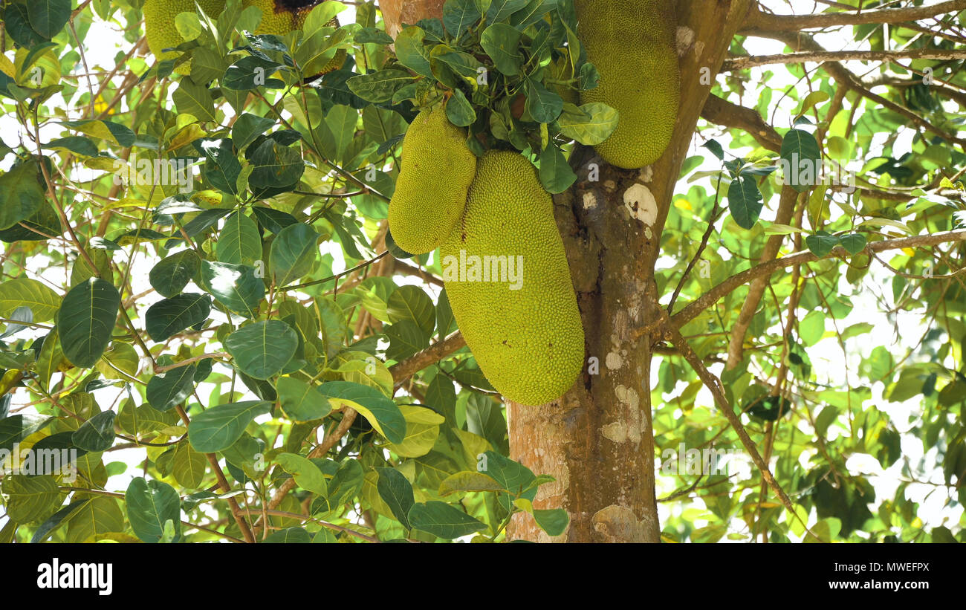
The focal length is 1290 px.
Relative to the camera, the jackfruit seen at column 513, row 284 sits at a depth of 209.2 centimetres.
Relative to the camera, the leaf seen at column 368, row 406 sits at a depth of 178.9 centimetres.
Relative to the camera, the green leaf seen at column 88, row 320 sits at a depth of 196.2 centimetres.
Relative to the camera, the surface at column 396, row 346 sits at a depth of 244.4 centimetres.
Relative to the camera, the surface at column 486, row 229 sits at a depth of 214.0 centimetres.
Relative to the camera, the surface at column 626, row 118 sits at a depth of 226.3 centimetres.
